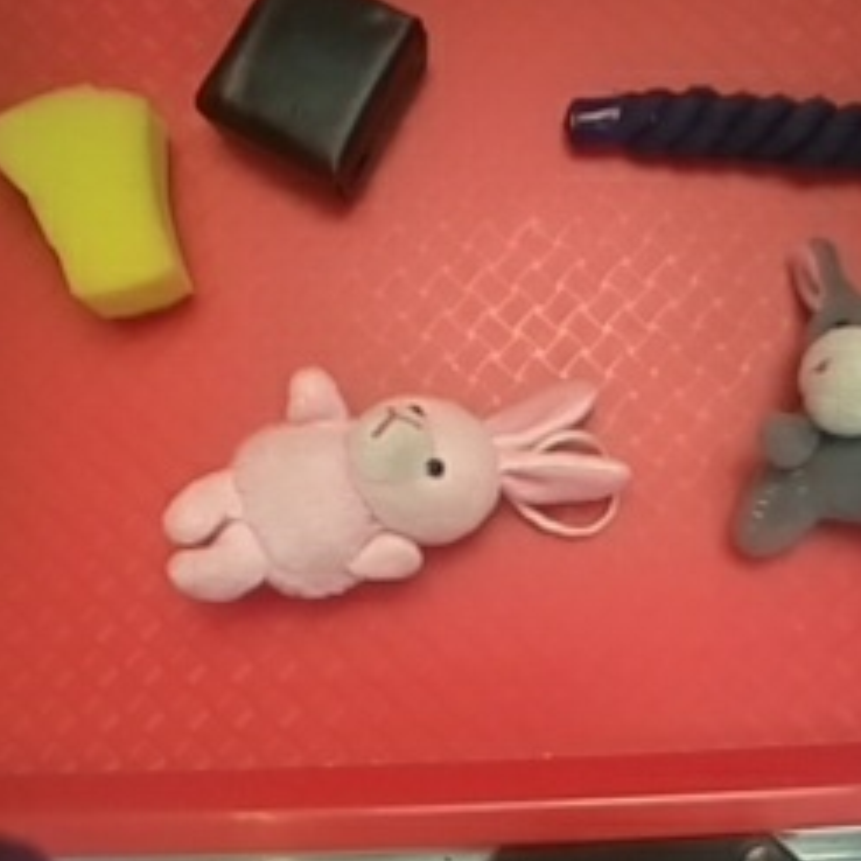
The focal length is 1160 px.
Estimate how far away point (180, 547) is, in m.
0.290
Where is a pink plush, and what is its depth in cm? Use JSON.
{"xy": [351, 491], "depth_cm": 26.3}
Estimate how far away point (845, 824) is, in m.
0.277
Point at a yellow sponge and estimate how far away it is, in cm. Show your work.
Position in the image: (92, 201)
Edges: (44, 94), (178, 303)
Apparent size = √((178 − 44)² + (303 − 94)²) = 248 px
True size ≈ 6.0 cm
Distance from the camera = focal length × true size / apparent size = 1160 × 6.0 / 248 = 28.1 cm
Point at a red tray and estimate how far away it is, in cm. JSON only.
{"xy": [547, 764], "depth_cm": 28.6}
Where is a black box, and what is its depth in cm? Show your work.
Position in the image: (309, 71)
Edges: (238, 24), (396, 121)
Apparent size = √((396 − 238)² + (121 − 24)²) = 185 px
True size ≈ 4.5 cm
Distance from the camera = focal length × true size / apparent size = 1160 × 4.5 / 185 = 28.2 cm
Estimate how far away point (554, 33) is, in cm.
30.5
